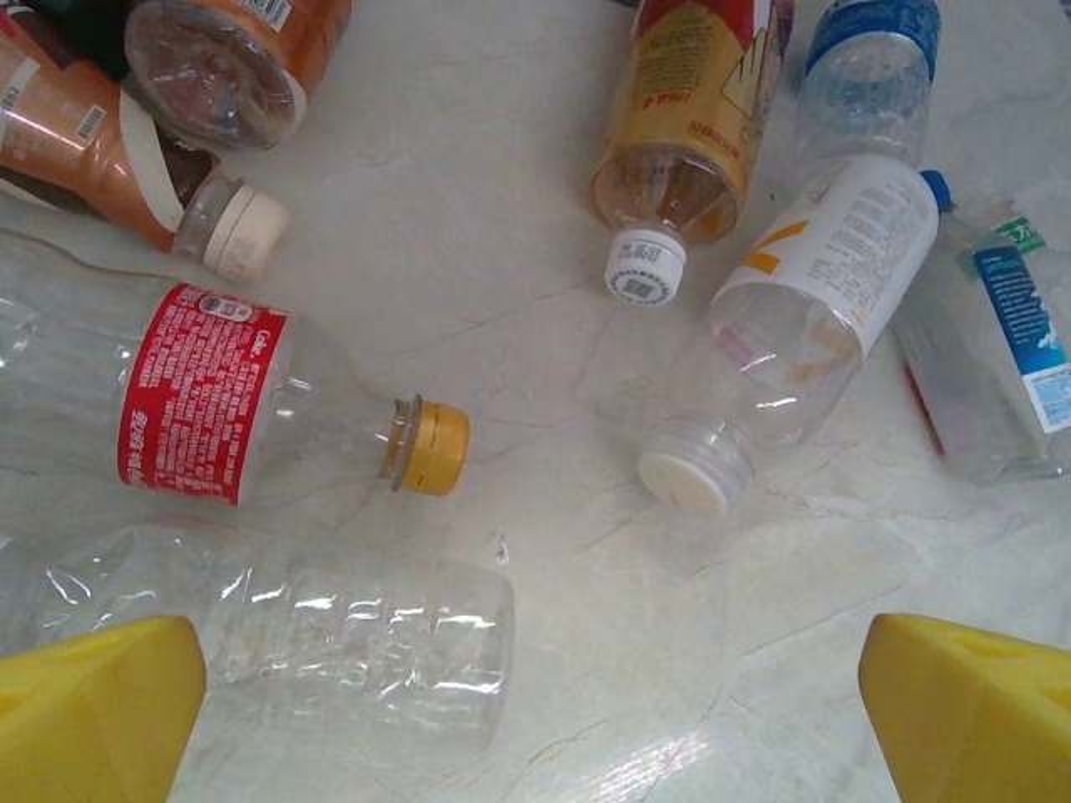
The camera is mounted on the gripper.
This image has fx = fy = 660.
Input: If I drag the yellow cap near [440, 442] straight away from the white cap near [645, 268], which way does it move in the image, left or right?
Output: left
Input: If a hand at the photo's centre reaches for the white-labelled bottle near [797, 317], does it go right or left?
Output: right
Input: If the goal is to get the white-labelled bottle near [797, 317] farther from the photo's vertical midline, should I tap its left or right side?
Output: left
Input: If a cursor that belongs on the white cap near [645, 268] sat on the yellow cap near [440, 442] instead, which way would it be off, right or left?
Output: left
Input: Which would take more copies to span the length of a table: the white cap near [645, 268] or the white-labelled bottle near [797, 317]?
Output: the white cap
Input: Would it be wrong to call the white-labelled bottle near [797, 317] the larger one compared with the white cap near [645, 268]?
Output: no
